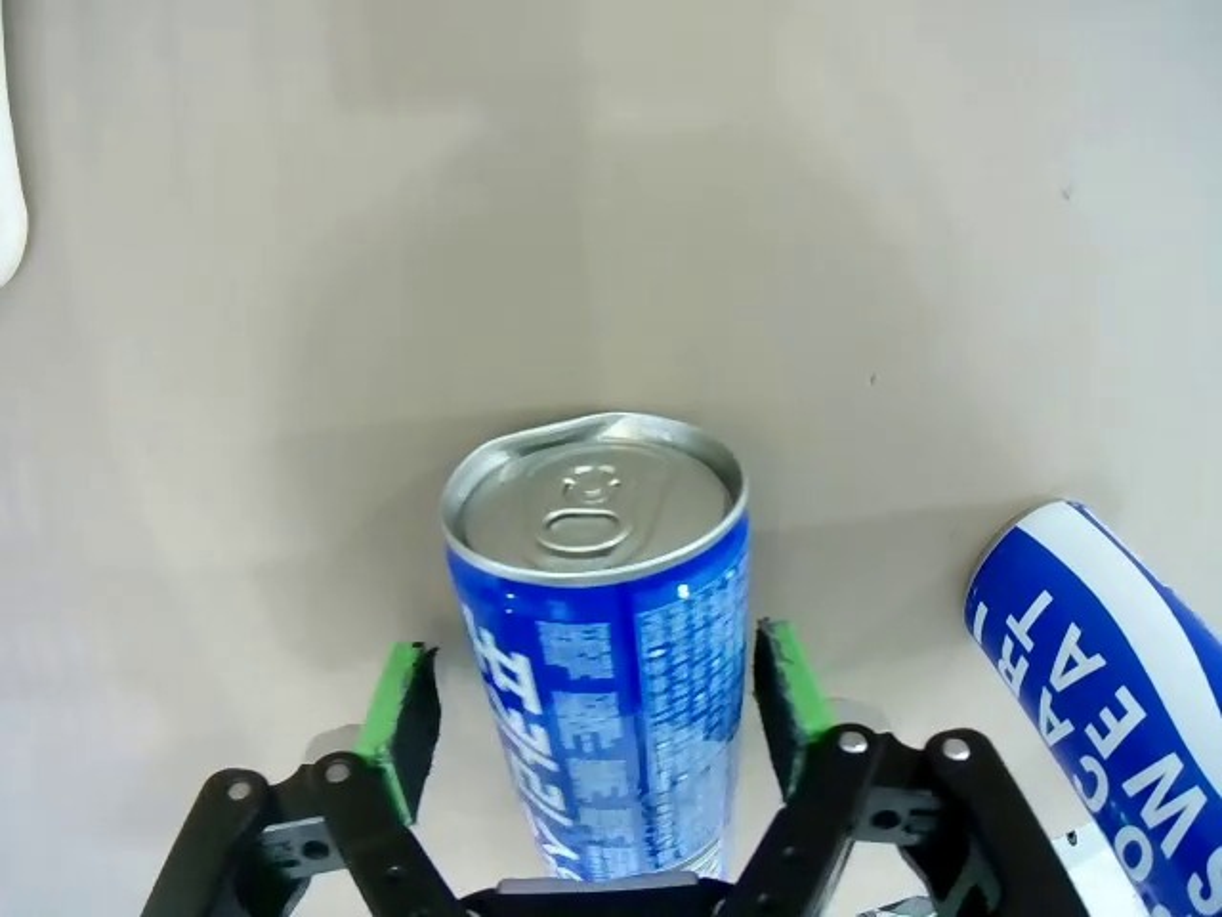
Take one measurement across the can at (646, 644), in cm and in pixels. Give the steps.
Actual size ~ 4.8 cm
Opposite edges: (476, 651), (745, 641)
Size in the image = sqrt((745 - 476)**2 + (651 - 641)**2) = 269 px
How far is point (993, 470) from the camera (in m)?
0.159
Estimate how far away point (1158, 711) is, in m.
0.104
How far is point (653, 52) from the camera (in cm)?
10.6
